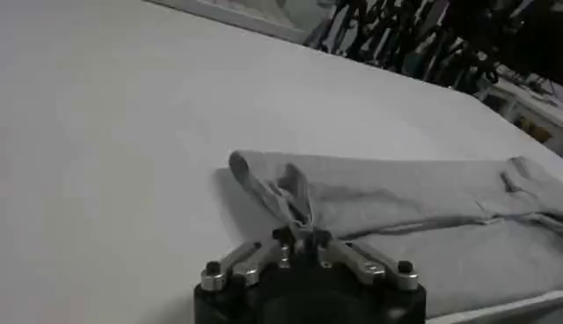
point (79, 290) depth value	17.3 centimeters
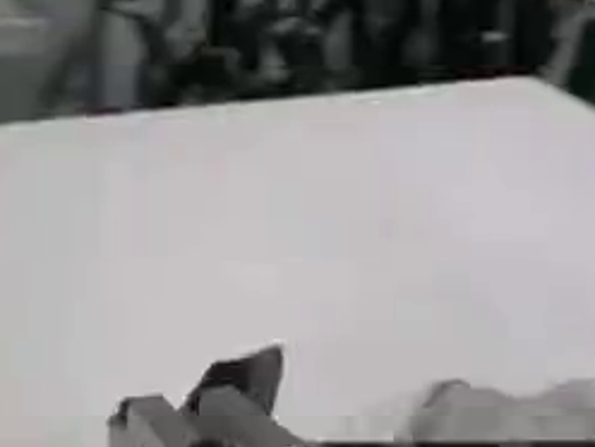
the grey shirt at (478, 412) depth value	40.3 centimeters
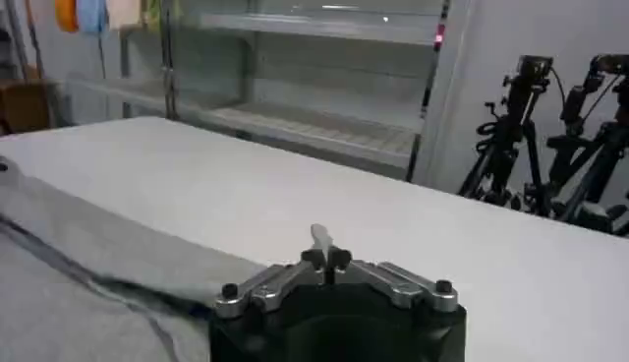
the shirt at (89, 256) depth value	35.4 centimeters
